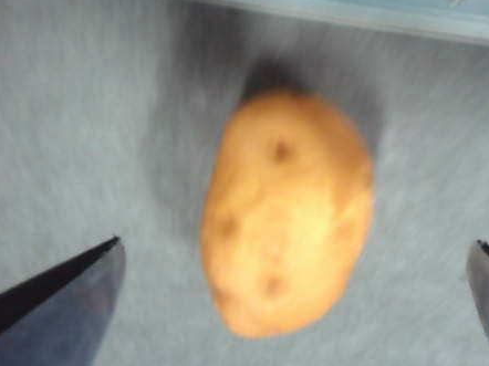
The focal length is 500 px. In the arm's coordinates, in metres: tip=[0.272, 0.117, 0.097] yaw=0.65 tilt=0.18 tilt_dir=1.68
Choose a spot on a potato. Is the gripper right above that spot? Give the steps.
Potato: at (287, 210)
Spot straight below the gripper: (295, 213)
Error right in the picture ~ -0.003 m
Error up in the picture ~ 0.001 m
Picture right, in the arm's axes = (cos(yaw), sin(yaw)) = (cos(0.65), sin(0.65)) = (0.796, 0.605)
Picture up, in the arm's axes = (-sin(yaw), cos(yaw)) = (-0.605, 0.796)
Move = error right * picture right + error up * picture up = -0.003 * (0.796, 0.605) + 0.001 * (-0.605, 0.796) = (-0.003, -0.001) m
Goal = tip + move = (0.272, 0.117) + (-0.003, -0.001) = (0.269, 0.116) m
Distance to move = sqrt((-0.003)**2 + (-0.001)**2) = 0.003 m
Lined up (within 0.02 m)? 0.003 < 0.02, so yes
